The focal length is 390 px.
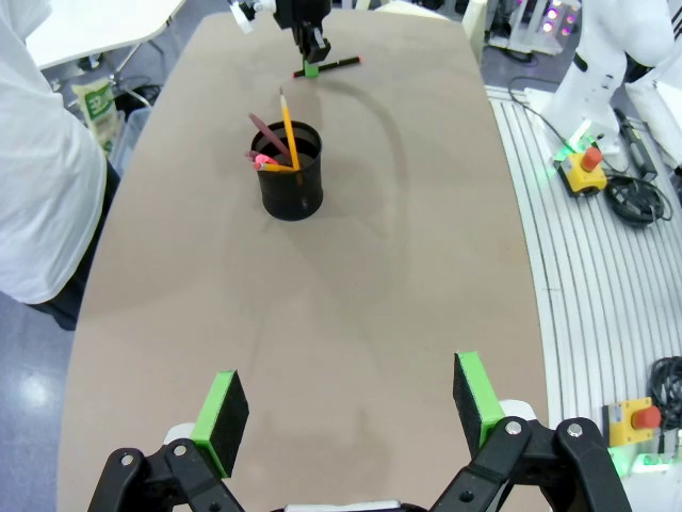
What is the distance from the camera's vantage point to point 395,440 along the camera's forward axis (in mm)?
386

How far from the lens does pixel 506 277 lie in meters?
0.474

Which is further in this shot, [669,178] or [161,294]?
[669,178]

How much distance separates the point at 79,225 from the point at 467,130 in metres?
0.677

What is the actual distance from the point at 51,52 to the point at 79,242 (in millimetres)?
668

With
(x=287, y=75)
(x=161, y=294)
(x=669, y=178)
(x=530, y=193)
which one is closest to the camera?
(x=161, y=294)

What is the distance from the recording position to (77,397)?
0.386 m

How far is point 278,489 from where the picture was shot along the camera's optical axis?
360 millimetres

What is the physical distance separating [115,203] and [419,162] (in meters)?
0.459

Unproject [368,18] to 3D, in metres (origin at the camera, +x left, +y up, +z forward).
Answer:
(-0.057, 0.541, 0.733)

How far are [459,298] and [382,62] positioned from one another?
470 millimetres

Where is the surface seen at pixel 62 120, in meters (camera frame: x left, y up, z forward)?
(0.459, 0.236, 0.484)

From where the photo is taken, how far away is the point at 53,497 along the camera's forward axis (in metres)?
1.042

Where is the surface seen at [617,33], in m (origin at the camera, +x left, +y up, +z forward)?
(-0.498, 0.417, 0.478)

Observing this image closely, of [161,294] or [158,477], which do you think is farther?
[161,294]

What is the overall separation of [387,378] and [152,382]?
0.273 m

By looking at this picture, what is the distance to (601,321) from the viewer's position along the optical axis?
588 mm

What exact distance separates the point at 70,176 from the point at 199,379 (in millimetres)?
408

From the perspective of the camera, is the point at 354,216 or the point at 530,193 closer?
the point at 354,216

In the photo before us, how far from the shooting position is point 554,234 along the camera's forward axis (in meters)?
0.662

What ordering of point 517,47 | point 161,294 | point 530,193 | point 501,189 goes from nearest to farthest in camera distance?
point 161,294, point 501,189, point 530,193, point 517,47

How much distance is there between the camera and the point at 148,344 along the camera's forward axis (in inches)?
16.63

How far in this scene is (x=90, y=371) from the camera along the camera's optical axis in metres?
0.401
